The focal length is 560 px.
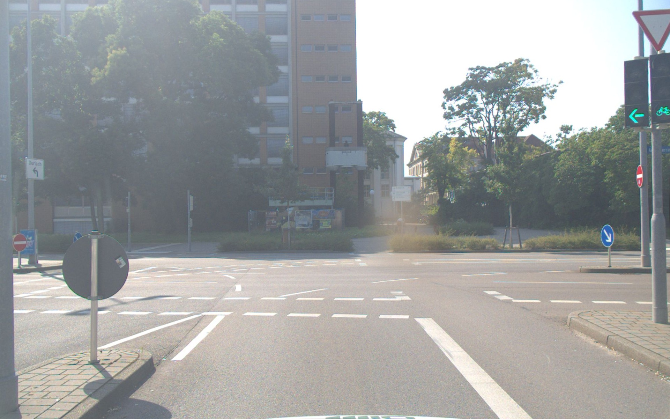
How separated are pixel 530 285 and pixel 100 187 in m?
35.8

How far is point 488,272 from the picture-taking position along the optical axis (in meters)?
15.7

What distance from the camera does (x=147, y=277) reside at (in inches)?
649

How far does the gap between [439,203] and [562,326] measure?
6121 cm

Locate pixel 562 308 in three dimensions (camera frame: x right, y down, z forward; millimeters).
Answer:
(3508, 1534, 8897)

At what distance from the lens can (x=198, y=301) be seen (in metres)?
10.5

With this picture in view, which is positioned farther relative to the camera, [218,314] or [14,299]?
[14,299]

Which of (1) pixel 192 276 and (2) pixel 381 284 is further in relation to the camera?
(1) pixel 192 276

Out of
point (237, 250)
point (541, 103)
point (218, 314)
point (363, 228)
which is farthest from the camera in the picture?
point (541, 103)

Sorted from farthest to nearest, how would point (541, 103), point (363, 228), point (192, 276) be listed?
point (541, 103)
point (363, 228)
point (192, 276)

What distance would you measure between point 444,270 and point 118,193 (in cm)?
3067

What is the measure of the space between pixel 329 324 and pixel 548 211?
136ft

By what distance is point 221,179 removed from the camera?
44750 mm

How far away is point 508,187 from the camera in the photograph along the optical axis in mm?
29062

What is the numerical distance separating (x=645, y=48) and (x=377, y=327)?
480 centimetres

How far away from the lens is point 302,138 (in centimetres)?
6978

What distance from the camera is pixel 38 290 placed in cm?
1319

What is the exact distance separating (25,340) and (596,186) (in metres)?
36.0

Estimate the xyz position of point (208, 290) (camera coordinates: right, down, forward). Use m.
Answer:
(-2.89, 1.76, 12.30)

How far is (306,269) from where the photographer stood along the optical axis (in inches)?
725

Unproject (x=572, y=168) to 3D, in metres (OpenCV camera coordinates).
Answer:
(14.69, -2.27, 35.67)

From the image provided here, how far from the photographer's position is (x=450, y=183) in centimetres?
6629

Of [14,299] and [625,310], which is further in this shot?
[14,299]
